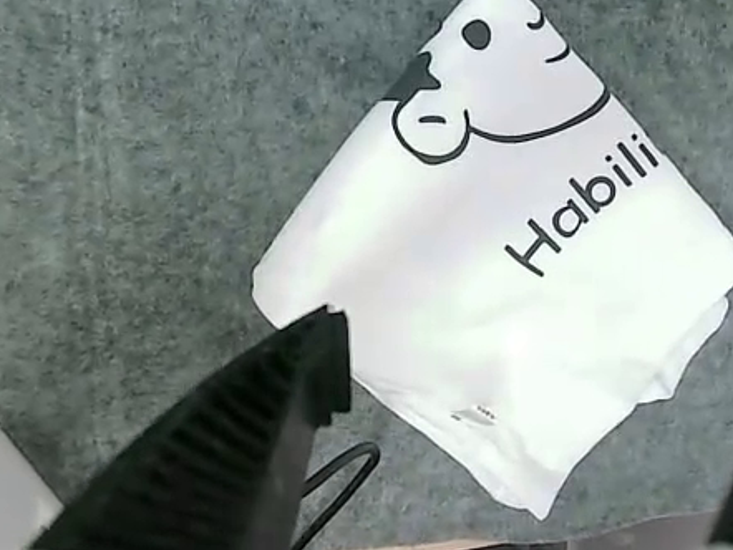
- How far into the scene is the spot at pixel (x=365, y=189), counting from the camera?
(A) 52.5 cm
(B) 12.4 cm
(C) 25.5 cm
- C
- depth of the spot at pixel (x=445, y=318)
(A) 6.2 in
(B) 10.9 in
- B
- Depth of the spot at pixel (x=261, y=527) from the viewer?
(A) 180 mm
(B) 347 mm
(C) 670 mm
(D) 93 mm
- D
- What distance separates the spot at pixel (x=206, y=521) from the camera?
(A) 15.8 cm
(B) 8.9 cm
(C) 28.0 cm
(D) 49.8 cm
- B
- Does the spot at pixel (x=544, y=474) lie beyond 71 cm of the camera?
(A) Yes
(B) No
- B
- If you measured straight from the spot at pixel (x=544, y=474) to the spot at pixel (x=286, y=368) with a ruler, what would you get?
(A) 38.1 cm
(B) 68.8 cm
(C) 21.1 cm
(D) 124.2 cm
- C
